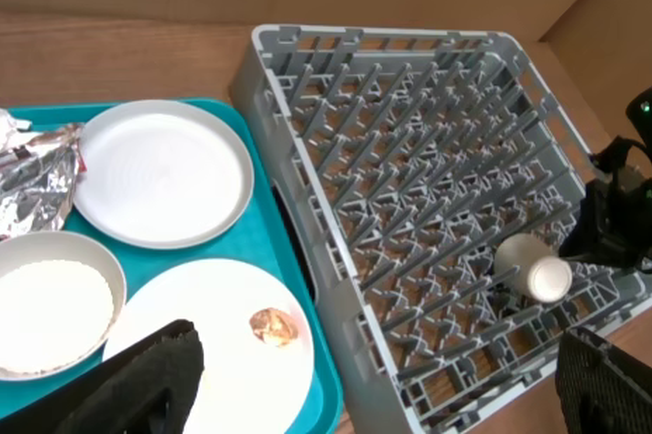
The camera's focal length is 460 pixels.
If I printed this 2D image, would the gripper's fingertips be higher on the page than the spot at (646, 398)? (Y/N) Y
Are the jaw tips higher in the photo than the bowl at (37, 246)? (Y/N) N
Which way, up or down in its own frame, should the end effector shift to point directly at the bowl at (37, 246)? down
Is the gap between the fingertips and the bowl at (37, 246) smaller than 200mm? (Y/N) N
